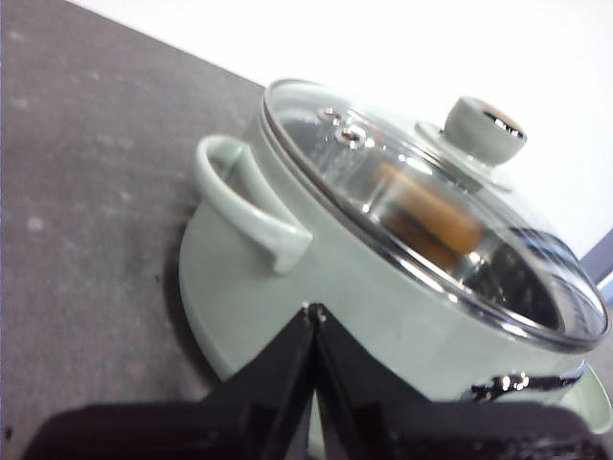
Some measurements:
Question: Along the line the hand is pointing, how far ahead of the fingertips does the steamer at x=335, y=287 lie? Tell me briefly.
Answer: To be level with the steamer at x=335, y=287, the gripper must still advance 4.8 cm.

